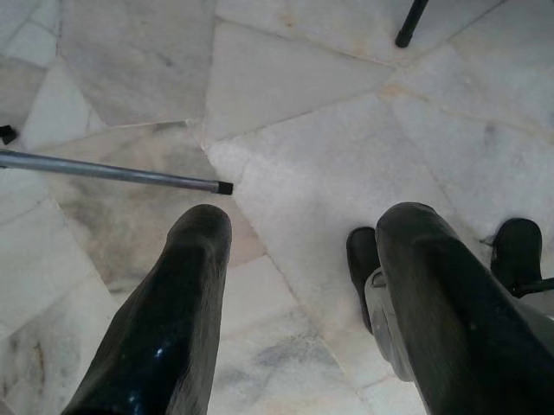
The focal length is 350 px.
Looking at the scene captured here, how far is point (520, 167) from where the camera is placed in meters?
0.58

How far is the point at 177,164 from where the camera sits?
0.62m

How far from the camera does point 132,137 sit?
0.62 meters

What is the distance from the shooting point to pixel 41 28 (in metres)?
0.64

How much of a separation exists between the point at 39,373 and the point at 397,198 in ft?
2.44

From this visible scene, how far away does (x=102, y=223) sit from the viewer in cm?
63.1

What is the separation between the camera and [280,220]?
0.61m

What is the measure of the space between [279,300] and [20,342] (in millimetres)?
508

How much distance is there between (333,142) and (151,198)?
1.118ft

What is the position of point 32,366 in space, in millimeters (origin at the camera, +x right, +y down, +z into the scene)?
(-472, 304, 651)

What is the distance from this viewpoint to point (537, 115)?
22.64 inches

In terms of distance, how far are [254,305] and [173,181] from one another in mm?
257

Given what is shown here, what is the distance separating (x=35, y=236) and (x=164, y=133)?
317 mm

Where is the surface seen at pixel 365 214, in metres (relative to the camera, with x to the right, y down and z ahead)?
(0.150, 0.013, 0.600)

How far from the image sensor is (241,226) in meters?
0.61

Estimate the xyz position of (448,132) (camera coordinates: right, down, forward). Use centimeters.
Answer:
(29.0, -12.8, 58.7)

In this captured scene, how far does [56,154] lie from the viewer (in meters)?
0.64

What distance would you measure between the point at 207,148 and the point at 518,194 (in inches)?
21.29
